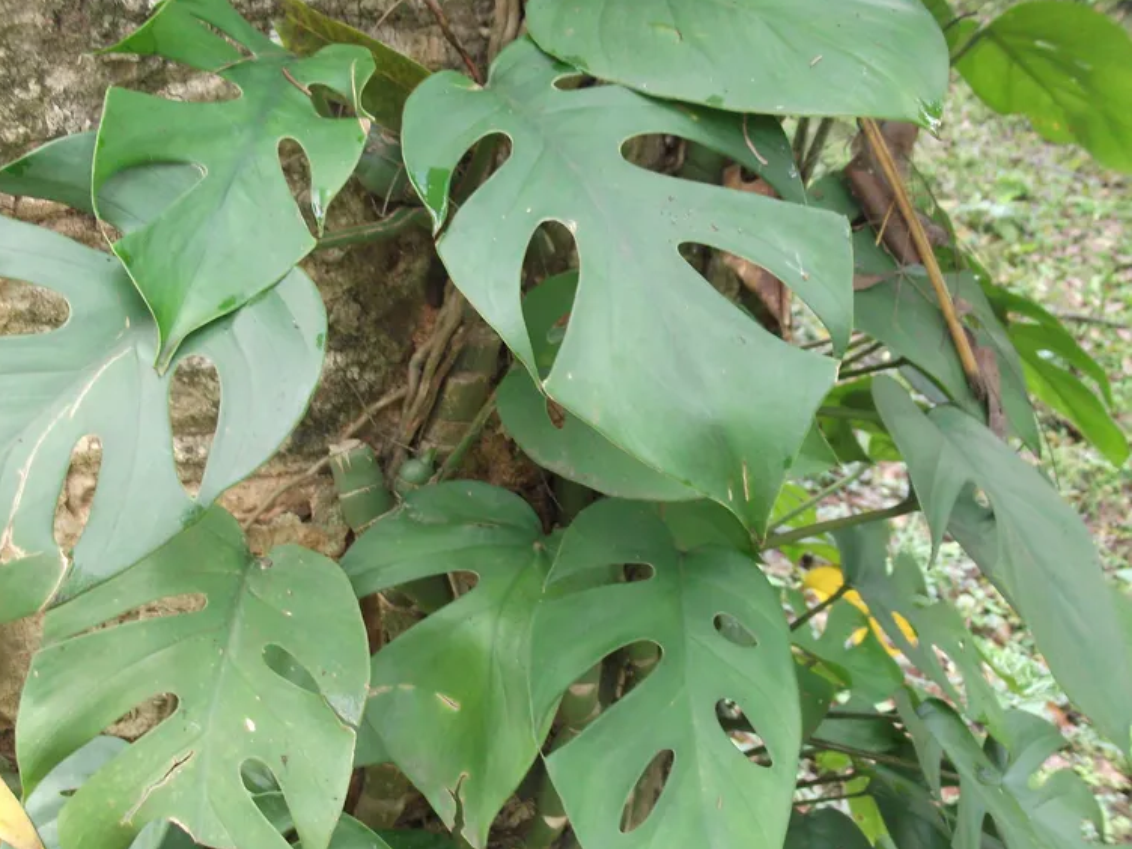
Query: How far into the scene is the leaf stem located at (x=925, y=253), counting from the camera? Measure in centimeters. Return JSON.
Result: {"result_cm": 82.5}
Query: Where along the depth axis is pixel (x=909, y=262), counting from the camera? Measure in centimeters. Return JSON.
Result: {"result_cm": 84.1}
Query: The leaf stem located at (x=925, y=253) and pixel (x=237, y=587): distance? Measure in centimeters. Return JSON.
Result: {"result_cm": 52.1}
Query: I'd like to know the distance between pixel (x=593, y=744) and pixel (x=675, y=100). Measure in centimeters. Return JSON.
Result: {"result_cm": 35.7}
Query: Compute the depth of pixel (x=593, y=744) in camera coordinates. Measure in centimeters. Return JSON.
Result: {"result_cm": 64.8}
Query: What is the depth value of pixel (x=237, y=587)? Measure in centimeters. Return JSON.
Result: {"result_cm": 69.7}
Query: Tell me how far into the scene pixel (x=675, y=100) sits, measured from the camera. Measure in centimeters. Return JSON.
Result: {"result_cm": 64.1}
